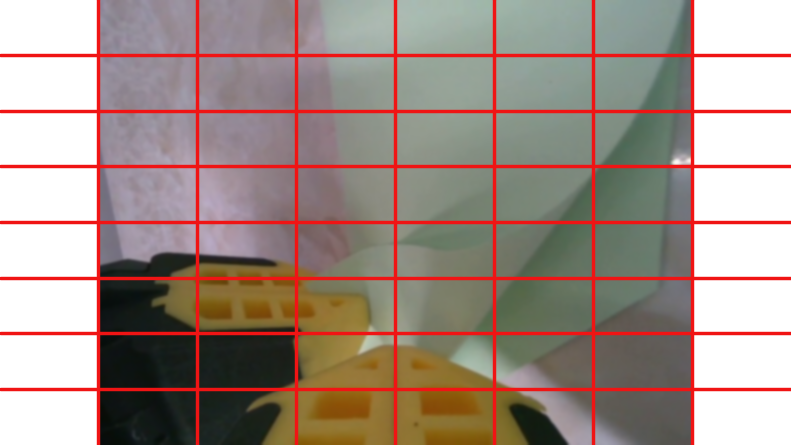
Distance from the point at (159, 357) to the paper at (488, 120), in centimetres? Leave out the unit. 9.4
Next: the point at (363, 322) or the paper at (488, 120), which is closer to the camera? paper at (488, 120)
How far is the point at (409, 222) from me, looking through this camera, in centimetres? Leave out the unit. 11.4
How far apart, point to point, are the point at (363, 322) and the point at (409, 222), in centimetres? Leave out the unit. 3.8
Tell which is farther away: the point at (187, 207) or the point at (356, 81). point at (187, 207)
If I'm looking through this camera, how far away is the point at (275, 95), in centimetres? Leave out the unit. 15.5
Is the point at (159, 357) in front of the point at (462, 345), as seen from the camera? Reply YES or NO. YES
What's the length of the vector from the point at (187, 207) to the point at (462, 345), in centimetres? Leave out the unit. 23.4
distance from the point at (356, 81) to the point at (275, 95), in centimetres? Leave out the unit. 5.3
